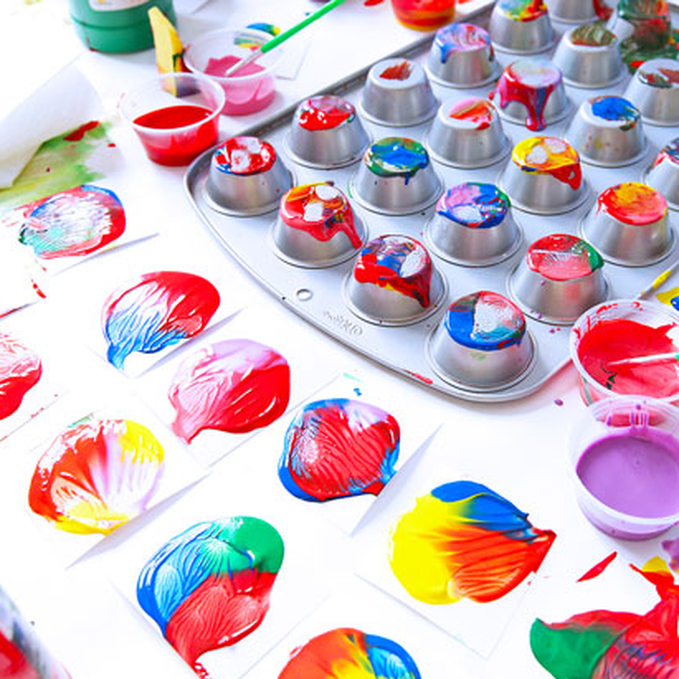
<question>Do you know how wide the muffin tin cup at column 397, row 94 is?</question>
<answer>Roughly 46 mm</answer>
<question>Determine the distance from the white paper square at column 288, row 587 to the plastic paint cup at column 640, row 466.</question>
<answer>Roughly 156 mm</answer>
